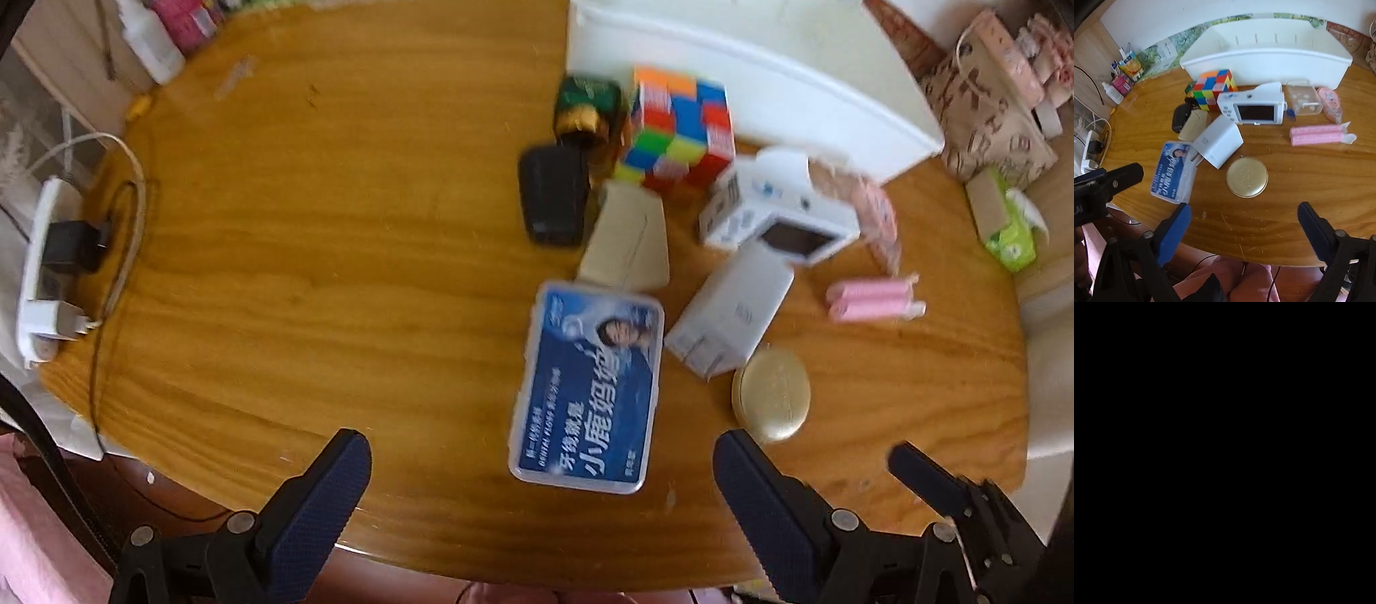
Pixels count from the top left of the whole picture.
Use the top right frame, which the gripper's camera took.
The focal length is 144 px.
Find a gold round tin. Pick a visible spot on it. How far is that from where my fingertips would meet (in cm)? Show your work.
Where the fingertips would meet: pixel (1246, 203), depth ≈ 12.9 cm
Gold round tin: pixel (1246, 177), depth ≈ 17.7 cm
Ahead = object depth - fingertip depth = 17.7 - 12.9 = 4.8 cm
Right of the fingertips ≈ 0.1 cm
Down from the fingertips ≈ -2.0 cm
Straight-line distance = √(ahead² + right² + down²) = √(4.8² + 0.1² + (-2.0)²) = 5.2 cm
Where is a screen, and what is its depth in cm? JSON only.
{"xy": [1254, 110], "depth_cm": 18.3}
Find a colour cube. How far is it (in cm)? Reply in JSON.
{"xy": [1213, 89], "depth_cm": 19.0}
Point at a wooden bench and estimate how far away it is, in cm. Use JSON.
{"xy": [1324, 181], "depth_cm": 17.4}
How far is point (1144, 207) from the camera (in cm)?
20.7
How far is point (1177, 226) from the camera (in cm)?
8.3
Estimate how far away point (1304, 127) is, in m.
0.183
